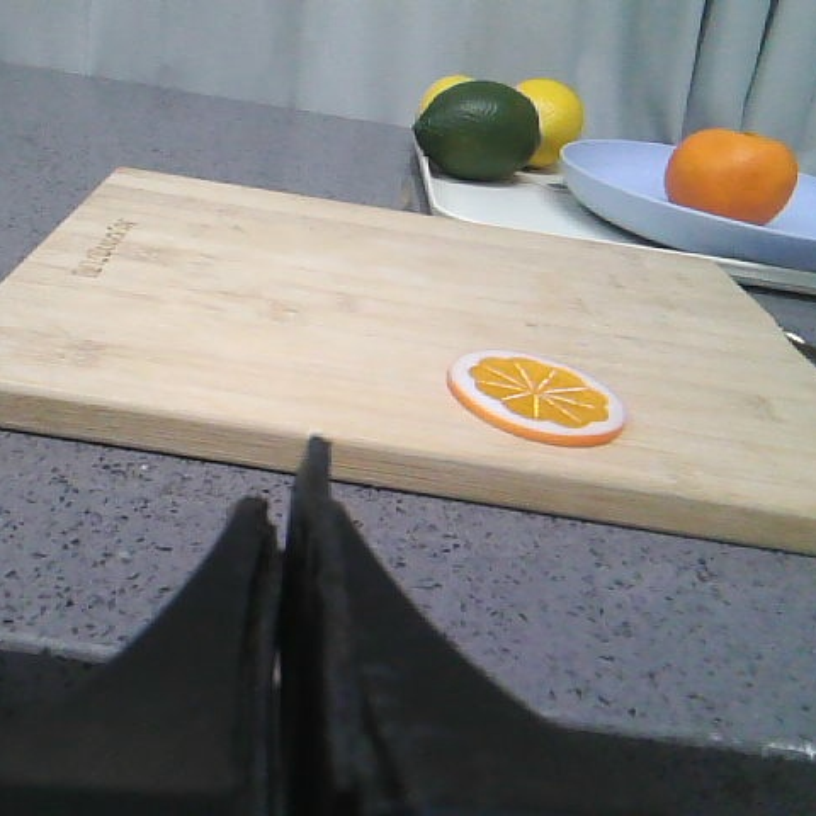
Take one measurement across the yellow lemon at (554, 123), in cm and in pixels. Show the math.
True span ~ 6.0 cm
Endpoints: (548, 78), (559, 159)
Apparent span = sqrt((559 - 548)**2 + (159 - 78)**2) = 82 px
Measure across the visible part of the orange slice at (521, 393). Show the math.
True span ~ 5.7 cm
Endpoints: (450, 373), (623, 423)
Apparent span = sqrt((623 - 450)**2 + (423 - 373)**2) = 180 px
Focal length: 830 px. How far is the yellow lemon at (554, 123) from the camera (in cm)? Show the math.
Distance from the camera = focal length * true span / apparent span = 830 * 6.0 / 82 = 60.7 cm
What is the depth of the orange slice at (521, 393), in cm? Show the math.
Distance from the camera = focal length * true span / apparent span = 830 * 5.7 / 180 = 26.3 cm
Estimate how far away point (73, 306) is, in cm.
29.7
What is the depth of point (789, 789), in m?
0.19
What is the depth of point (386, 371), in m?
0.29
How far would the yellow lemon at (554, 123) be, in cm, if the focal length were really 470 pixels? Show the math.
Distance from the camera = focal length * true span / apparent span = 470 * 6.0 / 82 = 34.4 cm
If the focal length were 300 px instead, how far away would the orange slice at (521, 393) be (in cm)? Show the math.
Distance from the camera = focal length * true span / apparent span = 300 * 5.7 / 180 = 9.5 cm
